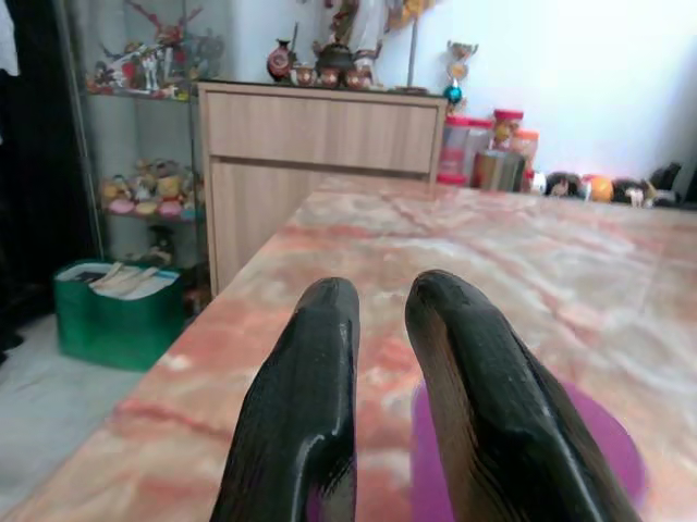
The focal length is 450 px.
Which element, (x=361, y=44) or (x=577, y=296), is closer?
(x=577, y=296)

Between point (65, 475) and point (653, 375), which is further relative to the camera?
point (653, 375)

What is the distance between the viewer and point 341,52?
1075 mm

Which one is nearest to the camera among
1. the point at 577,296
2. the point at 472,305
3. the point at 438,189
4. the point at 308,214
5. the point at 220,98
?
the point at 472,305

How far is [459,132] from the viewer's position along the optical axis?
1.239 metres

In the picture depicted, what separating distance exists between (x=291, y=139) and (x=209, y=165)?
0.225m

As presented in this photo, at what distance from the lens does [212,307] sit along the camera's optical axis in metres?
0.378

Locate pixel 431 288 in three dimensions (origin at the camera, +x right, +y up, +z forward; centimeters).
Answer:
(1.6, -0.5, 9.1)

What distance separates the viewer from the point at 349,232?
23.44 inches

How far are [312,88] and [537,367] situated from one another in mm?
1044

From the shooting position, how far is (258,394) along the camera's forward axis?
6.5 centimetres

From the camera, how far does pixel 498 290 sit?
1.489 feet

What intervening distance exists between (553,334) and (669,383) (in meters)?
0.085

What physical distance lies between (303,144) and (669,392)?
0.903 meters

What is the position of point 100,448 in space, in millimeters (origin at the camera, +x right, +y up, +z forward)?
(-131, -96, 229)

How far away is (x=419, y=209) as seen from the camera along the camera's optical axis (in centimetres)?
73.4

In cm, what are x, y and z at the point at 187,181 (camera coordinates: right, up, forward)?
(-59.2, 29.4, 158.1)

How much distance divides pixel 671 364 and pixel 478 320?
0.363m

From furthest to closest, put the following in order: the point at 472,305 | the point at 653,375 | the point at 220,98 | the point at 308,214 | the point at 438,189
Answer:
the point at 220,98
the point at 438,189
the point at 308,214
the point at 653,375
the point at 472,305

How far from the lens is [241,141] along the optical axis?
3.539ft

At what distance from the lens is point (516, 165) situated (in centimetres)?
125.4

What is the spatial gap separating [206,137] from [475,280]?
0.850 m

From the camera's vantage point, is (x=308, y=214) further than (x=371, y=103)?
No
